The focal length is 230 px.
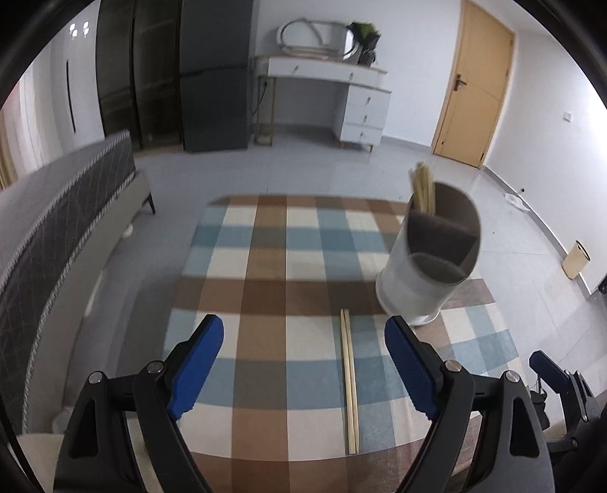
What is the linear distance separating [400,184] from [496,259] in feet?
2.610

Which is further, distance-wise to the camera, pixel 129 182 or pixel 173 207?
pixel 173 207

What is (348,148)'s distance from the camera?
1765mm

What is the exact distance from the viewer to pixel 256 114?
1730 mm

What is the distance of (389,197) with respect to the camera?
1.263 meters

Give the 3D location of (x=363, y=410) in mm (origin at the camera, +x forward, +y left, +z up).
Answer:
(229, -72, -179)

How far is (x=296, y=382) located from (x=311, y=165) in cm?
142.4

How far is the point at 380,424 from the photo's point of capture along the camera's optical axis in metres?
0.216

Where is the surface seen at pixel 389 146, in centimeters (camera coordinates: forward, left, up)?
(200.9, -85.8, 111.3)

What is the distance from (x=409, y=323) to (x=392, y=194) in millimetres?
1168

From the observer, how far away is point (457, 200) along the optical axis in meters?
0.260

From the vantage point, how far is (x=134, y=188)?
2.456ft

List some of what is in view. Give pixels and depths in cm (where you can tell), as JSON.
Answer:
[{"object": "checked tablecloth", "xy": [265, 288], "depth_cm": 34.2}, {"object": "white utensil holder", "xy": [413, 288], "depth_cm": 26.1}, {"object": "dark sofa", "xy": [57, 212]}]

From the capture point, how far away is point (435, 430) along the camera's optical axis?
0.141ft

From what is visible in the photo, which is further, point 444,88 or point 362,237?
point 444,88

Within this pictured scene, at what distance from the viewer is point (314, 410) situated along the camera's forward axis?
228 mm

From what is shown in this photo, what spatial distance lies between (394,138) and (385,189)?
1.148m

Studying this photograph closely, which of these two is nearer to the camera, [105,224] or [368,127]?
[105,224]
